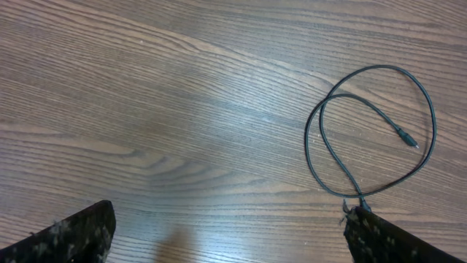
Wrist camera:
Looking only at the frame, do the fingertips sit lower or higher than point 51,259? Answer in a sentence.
In the frame, the fingertips appear higher than point 51,259.
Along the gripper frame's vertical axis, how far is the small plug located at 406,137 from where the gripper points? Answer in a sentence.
The up/down offset of the small plug located at 406,137 from the tool axis, in the end effector's frame, is 91 mm down.
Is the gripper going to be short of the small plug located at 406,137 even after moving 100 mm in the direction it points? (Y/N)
Y
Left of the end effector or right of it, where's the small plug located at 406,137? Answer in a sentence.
Compared with the jaws, the small plug located at 406,137 is off to the right.
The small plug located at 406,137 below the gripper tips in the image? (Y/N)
N.
